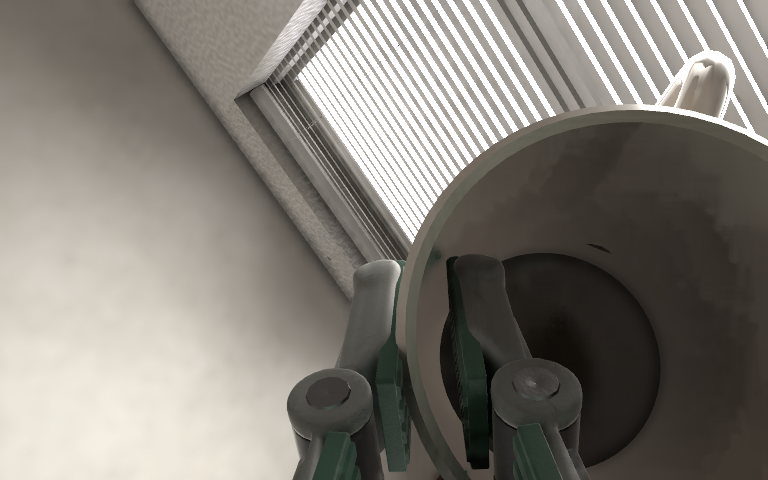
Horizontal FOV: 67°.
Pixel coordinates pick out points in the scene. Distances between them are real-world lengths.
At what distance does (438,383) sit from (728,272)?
0.086m

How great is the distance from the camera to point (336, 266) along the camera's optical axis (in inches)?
49.84

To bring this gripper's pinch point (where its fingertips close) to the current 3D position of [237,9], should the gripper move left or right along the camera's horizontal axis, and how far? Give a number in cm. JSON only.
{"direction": "left", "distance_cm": 25.1}

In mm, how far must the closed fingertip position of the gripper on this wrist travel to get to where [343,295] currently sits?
1193

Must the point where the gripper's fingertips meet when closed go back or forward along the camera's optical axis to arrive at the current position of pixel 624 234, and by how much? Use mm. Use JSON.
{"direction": "forward", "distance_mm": 48}

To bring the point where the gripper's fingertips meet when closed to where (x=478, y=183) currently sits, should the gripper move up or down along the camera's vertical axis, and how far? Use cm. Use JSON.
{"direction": "up", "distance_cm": 3.3}

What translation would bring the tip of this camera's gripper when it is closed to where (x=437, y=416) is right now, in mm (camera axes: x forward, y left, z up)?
(-16, 0, -14)

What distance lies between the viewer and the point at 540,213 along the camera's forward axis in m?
0.175

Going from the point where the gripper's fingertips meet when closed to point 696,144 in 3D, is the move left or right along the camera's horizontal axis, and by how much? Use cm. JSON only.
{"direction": "right", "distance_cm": 5.4}

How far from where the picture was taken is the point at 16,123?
105.6cm

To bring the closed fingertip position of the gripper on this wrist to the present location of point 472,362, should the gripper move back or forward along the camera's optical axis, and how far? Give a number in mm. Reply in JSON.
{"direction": "back", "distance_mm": 29}

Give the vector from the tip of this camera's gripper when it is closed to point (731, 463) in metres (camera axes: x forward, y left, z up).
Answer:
(0.004, -0.072, -0.032)

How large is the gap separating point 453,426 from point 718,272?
82 millimetres

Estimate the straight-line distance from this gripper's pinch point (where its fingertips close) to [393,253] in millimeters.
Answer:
1133

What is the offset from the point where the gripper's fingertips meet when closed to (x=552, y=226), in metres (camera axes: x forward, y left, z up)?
(0.057, -0.045, 0.026)

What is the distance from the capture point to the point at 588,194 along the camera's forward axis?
16.0cm

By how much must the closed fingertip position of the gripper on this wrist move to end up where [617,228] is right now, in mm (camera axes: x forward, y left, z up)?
(46, -62, 25)

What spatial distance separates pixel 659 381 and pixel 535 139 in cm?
13.4

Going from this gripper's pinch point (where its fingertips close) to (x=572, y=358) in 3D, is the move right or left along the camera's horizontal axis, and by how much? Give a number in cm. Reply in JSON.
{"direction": "right", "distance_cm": 5.9}

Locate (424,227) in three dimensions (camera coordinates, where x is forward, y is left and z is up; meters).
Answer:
(0.117, -0.008, 0.003)
